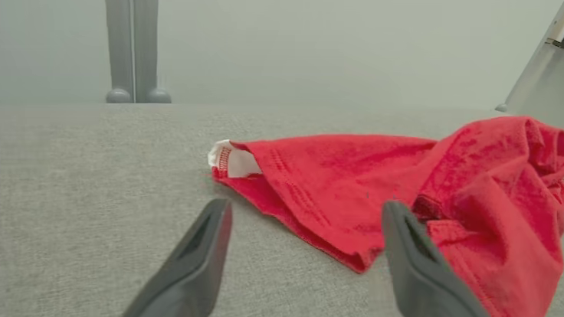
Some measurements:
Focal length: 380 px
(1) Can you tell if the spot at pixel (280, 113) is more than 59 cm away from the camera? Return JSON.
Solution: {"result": false}
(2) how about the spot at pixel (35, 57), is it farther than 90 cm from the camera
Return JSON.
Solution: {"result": false}
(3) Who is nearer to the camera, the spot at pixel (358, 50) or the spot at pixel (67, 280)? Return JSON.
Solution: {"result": "spot at pixel (67, 280)"}
